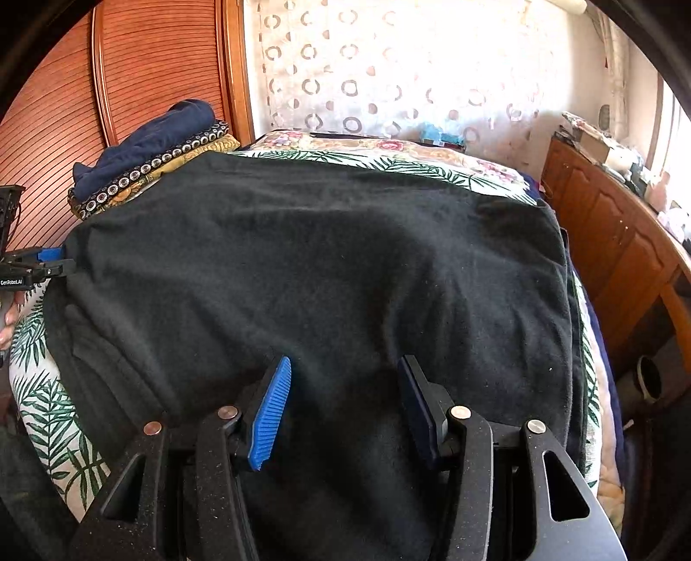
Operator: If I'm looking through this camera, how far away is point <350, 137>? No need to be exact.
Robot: 131 centimetres
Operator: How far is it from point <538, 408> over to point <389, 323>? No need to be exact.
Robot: 9 centimetres
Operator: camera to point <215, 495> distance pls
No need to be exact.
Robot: 4 centimetres
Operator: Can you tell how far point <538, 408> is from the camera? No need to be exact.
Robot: 10 centimetres
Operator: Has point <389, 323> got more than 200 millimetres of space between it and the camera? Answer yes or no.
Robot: no
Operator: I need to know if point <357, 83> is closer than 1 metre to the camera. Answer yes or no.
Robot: no
